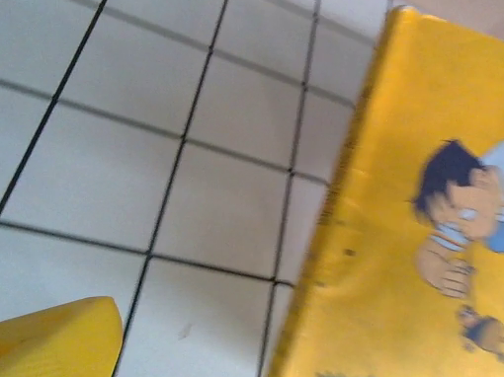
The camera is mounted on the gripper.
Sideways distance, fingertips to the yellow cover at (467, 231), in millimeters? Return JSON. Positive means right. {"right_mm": 60}
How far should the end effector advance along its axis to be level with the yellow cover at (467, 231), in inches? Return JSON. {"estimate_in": 2.2}
